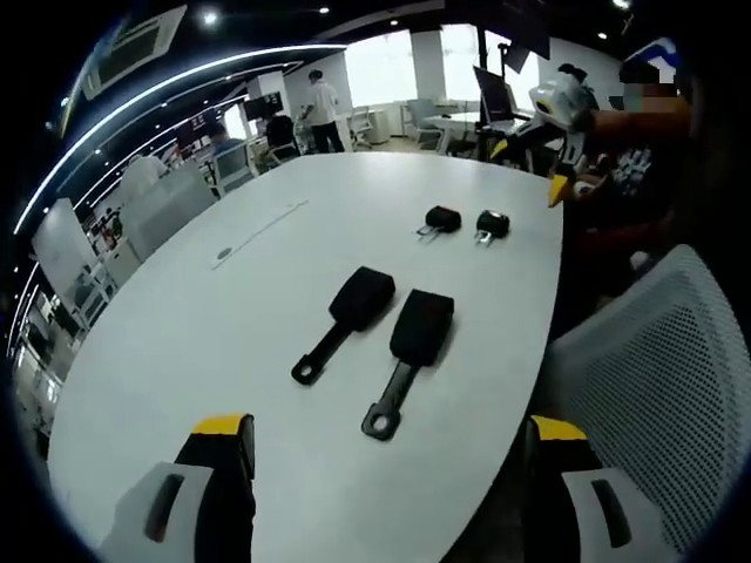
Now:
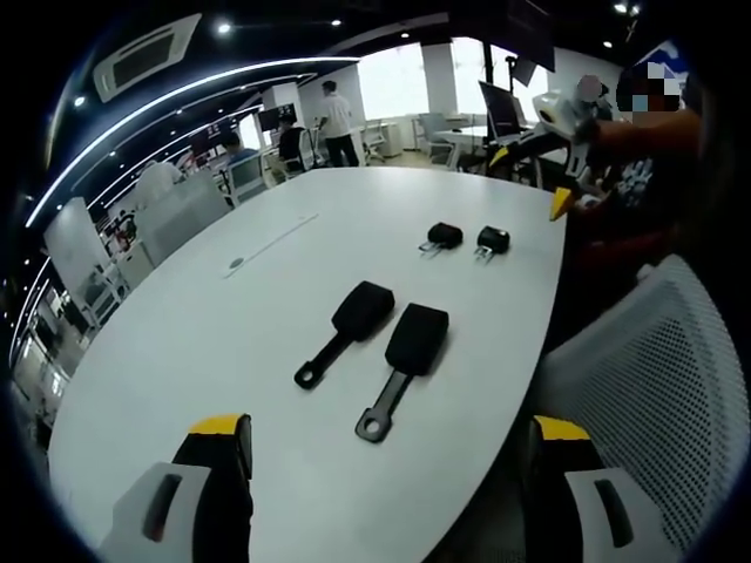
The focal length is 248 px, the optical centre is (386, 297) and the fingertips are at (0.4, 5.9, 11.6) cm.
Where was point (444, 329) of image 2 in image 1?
[449, 316]
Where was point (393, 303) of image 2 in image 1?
[394, 289]
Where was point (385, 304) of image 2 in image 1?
[386, 291]
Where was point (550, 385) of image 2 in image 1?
[558, 373]
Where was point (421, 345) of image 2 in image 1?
[426, 334]
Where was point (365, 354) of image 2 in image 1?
[366, 345]
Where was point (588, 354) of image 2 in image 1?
[596, 341]
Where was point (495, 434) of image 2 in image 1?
[507, 426]
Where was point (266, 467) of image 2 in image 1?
[268, 467]
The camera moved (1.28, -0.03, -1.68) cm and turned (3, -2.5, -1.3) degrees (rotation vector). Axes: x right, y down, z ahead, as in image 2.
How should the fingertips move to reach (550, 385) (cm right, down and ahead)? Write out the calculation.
Same point in image 1: (558, 373)
Lens distortion: too large to triangulate
Estimated depth ≈ 20.5 cm
Right of the camera ≈ 17.1 cm
Down from the camera ≈ 9.1 cm
Offset = (right, down, depth) - fingertips = (17.1, 9.1, 20.5) - (0.4, 5.9, 11.6) = (16.7, 3.2, 8.9) cm
Would closing now pinch that exact spot? no
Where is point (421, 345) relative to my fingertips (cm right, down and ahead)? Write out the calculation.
Same point in image 1: (426, 334)
Lens distortion: small
Without the rotation = (426, 334) rotated by (-3, 2.5, 1.3) degrees = (437, 349)
Disparity in x = 437 - 421 = 16 px
Pixels from centre = 437 - 386 = 51 px
Depth = (focal length × move right - pixels from centre × move ahead) / disparity = (248 × 1.28 - 51 × (-1.68)) / 16 = (317.44 - (-85.68)) / 16 = 403.12 / 16 = 25.2 cm
Right of the camera = (x - centre x) × depth / focal length = (421 - 386) × 25.2 / 248 = 3.6 cm
Down from the camera = (y - centre y) × depth / focal length = (345 - 297) × 25.2 / 248 = 4.9 cm
Offset = (right, down, depth) - fingertips = (3.6, 4.9, 25.2) - (0.4, 5.9, 11.6) = (3.2, -1.0, 13.6) cm
Would closing now pinch that exact spot? no
